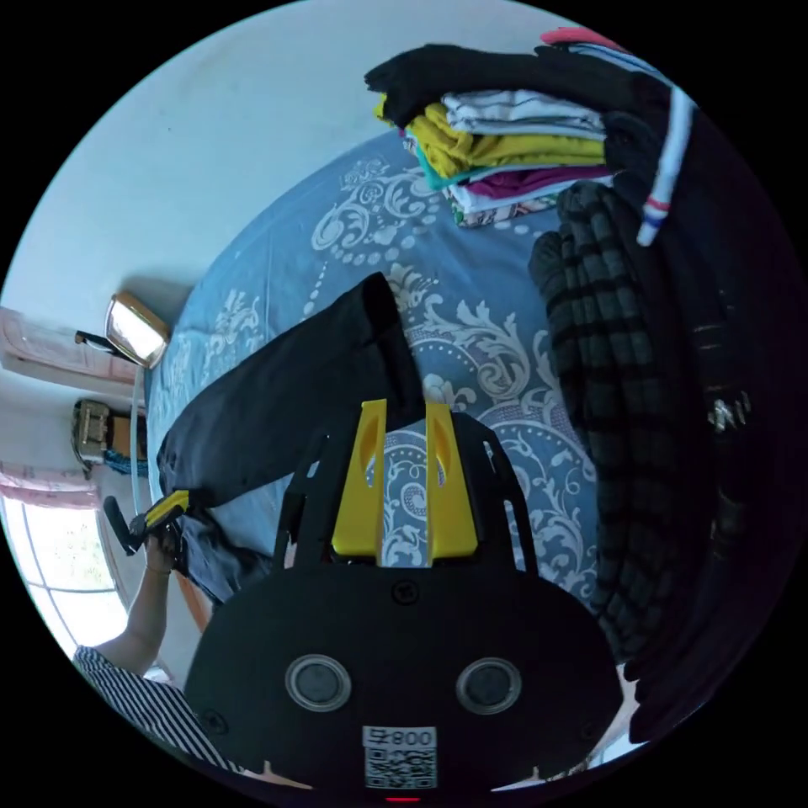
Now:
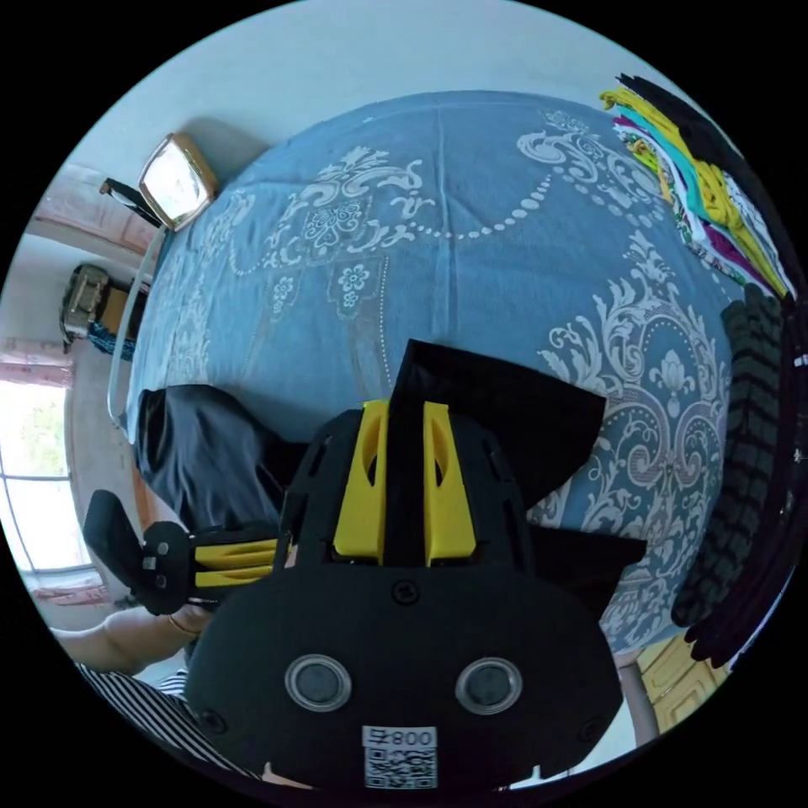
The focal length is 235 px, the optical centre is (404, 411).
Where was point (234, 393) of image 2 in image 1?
[206, 497]
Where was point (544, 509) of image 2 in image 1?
hidden
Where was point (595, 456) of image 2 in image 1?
hidden
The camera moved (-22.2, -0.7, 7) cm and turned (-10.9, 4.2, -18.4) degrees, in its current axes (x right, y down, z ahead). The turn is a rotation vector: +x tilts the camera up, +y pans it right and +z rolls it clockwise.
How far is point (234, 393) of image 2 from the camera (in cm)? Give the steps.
Match in image 1: (206, 497)
Lens distortion: too large to triangulate
Estimated depth ≈ 27.4 cm
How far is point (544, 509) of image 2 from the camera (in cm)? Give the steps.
Match in image 1: hidden, so can't triangulate
Estimated depth ≈ 16.0 cm
